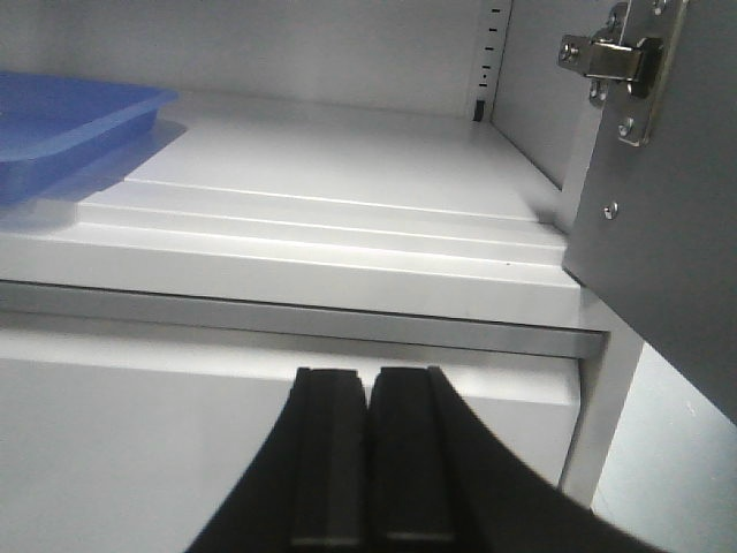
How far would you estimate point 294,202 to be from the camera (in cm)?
34.0

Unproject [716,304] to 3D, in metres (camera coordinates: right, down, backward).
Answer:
(0.113, 0.015, -0.184)

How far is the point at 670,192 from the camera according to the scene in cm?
21.3

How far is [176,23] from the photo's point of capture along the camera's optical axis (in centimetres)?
65.3

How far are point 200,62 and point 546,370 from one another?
21.40 inches

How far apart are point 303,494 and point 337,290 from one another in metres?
0.204

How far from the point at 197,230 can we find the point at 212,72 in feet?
1.450

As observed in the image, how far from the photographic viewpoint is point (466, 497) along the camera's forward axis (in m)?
0.073

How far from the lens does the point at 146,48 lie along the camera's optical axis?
0.664 meters

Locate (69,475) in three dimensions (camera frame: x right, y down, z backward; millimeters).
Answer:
(-165, 121, -321)

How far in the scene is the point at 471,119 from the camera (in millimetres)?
689

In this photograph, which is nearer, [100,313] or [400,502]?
[400,502]

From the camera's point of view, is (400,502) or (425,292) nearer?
(400,502)

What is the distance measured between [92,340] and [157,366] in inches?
1.43

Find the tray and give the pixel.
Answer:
(69, 128)

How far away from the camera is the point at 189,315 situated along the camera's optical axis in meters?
0.290

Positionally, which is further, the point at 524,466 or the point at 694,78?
the point at 694,78

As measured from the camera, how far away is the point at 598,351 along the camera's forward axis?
0.997 feet
